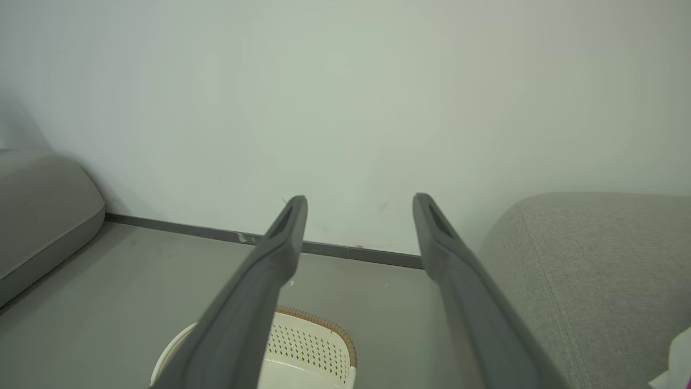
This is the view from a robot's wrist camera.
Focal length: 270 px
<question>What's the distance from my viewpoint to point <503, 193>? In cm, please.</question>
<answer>approximately 51.1 cm</answer>
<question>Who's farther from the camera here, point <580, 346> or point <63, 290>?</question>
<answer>point <63, 290></answer>
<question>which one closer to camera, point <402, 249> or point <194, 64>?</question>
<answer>point <194, 64></answer>
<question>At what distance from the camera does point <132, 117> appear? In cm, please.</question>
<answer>approximately 69.4 cm</answer>
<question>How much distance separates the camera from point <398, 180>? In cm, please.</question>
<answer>approximately 56.6 cm</answer>
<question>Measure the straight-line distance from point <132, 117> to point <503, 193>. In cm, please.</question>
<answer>approximately 91.9 cm</answer>
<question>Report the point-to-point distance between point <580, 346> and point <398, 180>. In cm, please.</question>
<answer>approximately 39.6 cm</answer>
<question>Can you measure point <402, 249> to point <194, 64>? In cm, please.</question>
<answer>approximately 63.6 cm</answer>
